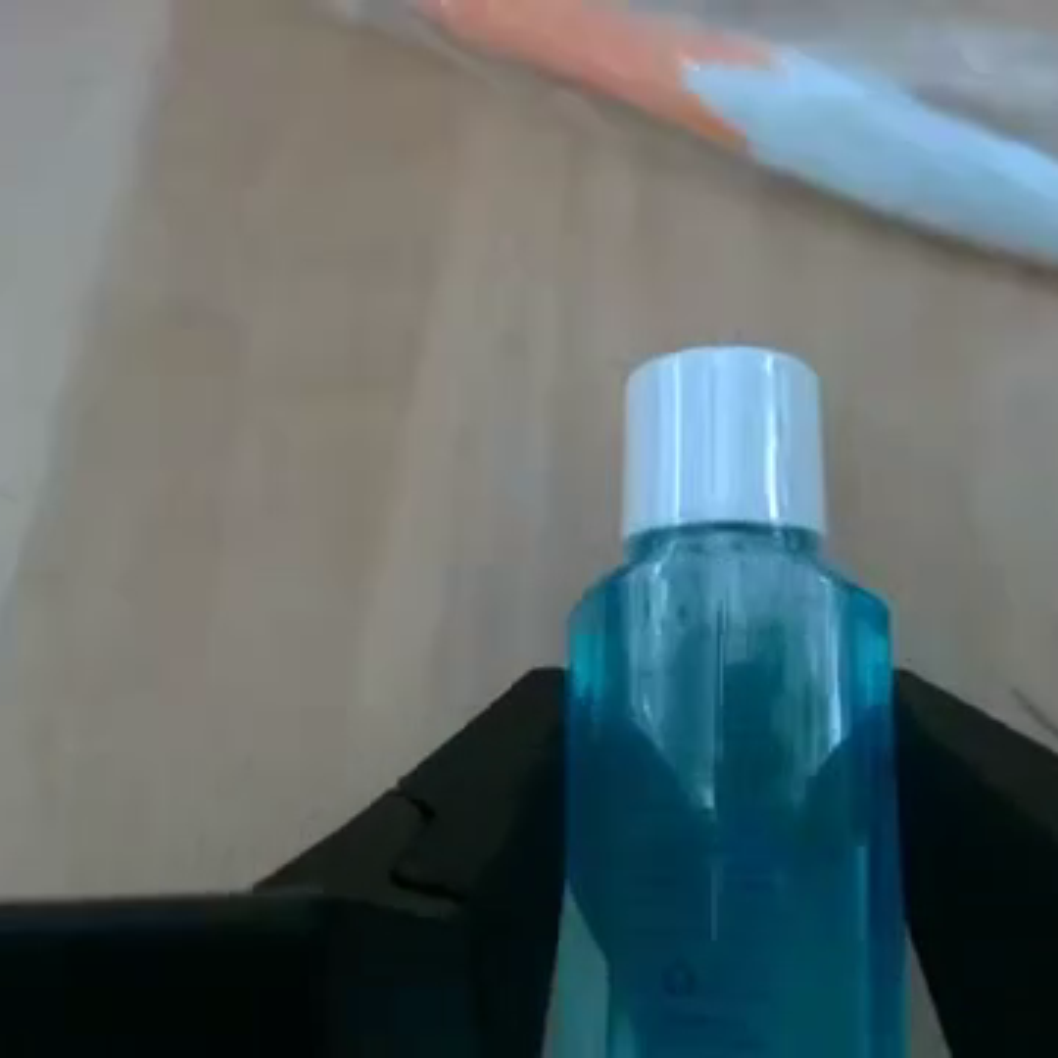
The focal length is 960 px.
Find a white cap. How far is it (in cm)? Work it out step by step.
Location: (724, 451)
Endpoints: (623, 442), (817, 439)
Size in pixels = sqrt((817 - 623)**2 + (442 - 439)**2) = 194 px
True size ~ 2.0 cm
Distance from the camera = focal length * true size / size in pixels = 960 * 2.0 / 194 = 9.9 cm
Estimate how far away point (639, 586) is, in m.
0.09
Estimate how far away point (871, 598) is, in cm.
9.6
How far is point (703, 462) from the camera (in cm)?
9.5
